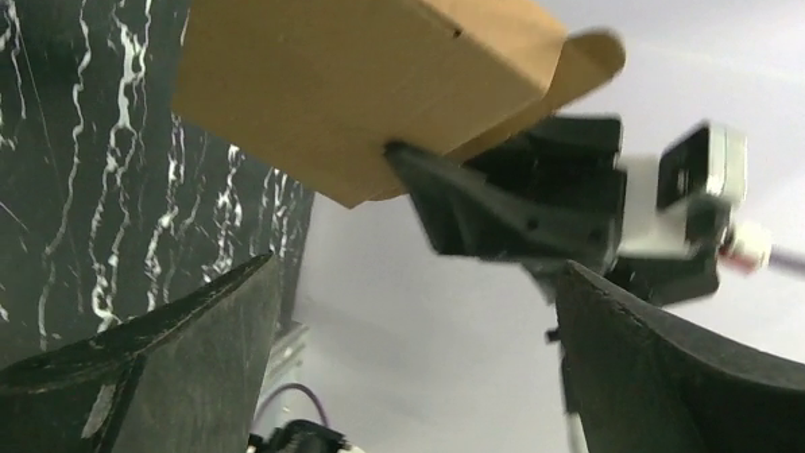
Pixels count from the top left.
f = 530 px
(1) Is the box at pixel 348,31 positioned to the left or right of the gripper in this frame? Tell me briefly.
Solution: I'm going with left.
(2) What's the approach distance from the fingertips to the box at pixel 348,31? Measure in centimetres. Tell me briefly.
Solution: 9.5 cm or so.
